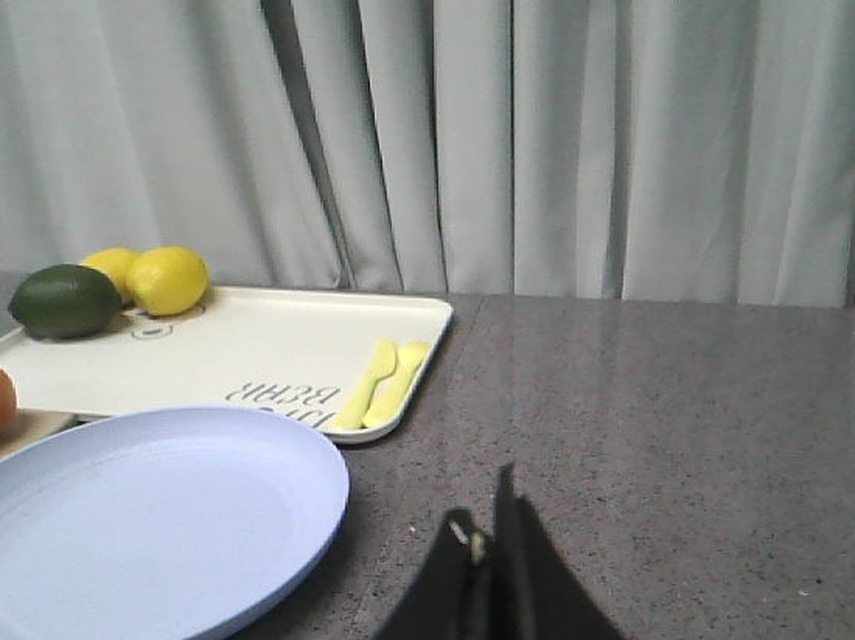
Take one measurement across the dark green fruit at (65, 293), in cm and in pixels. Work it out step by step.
Real size ≈ 6.4 cm
Edge pixels: (65, 264), (65, 337)
Size in pixels = 337 - 264 = 73 px
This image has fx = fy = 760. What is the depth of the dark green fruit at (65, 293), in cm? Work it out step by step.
Distance from the camera = focal length × real size / size in pixels = 760 × 6.4 / 73 = 66.6 cm
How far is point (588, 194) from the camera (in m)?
0.75
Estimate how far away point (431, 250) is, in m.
0.80
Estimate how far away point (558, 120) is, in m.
0.71
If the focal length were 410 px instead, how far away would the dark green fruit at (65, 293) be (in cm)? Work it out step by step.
Distance from the camera = focal length × real size / size in pixels = 410 × 6.4 / 73 = 35.9 cm
